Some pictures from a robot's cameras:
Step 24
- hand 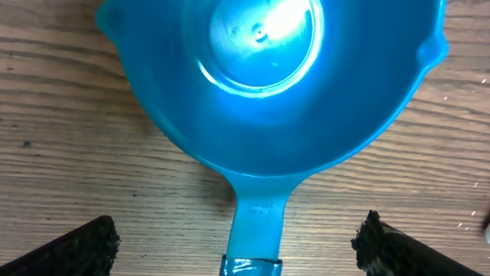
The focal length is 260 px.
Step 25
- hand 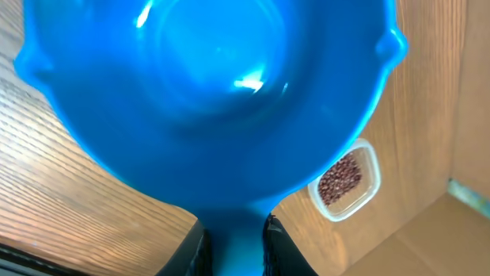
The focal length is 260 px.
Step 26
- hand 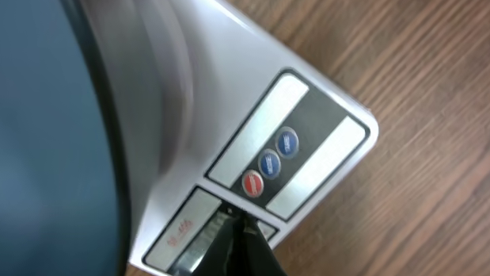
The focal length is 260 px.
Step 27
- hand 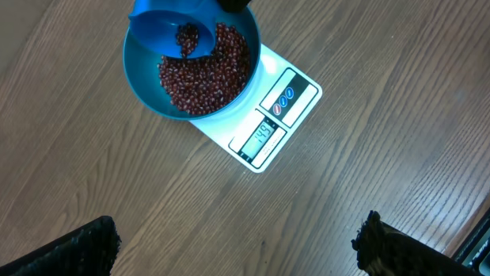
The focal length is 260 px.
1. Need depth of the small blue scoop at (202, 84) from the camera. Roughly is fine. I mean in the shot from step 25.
108mm.
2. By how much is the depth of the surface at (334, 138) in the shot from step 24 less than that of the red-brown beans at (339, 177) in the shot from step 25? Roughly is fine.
350mm.
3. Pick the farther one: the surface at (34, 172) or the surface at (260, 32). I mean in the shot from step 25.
The surface at (34, 172).
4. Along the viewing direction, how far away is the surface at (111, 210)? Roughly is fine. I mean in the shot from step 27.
406mm.
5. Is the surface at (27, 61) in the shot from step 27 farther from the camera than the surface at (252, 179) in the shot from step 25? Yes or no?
Yes.
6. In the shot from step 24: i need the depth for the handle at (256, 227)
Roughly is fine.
91mm.
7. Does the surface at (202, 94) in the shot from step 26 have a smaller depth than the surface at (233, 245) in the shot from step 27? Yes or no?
Yes.
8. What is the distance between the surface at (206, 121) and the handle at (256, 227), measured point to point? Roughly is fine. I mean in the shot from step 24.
42mm.
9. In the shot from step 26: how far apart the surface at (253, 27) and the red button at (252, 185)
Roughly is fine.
76mm.
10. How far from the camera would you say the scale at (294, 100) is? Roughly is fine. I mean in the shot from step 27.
361mm.
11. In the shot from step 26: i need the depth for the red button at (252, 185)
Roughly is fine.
136mm.
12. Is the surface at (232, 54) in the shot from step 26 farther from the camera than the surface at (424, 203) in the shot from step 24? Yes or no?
No.
